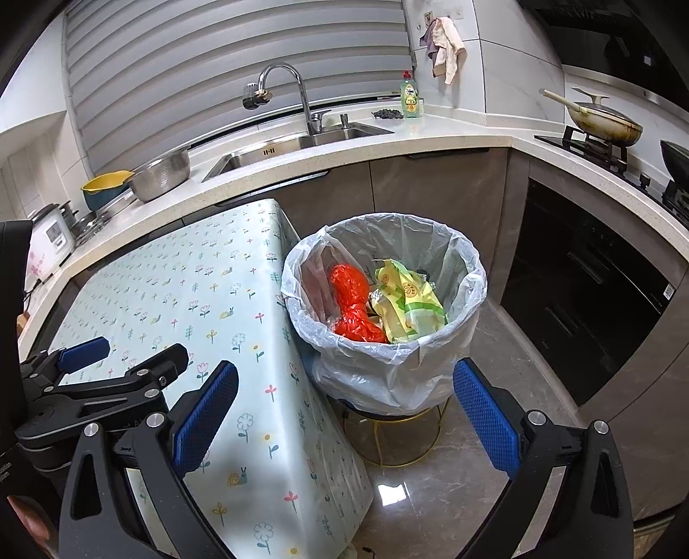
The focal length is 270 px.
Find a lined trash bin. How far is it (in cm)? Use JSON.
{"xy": [470, 276], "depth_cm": 29.0}
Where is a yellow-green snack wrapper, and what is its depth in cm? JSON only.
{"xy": [409, 301], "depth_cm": 30.1}
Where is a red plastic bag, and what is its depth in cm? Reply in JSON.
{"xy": [351, 296], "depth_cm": 38.7}
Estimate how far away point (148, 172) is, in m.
0.607
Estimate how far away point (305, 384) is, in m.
0.266
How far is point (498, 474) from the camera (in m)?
0.617
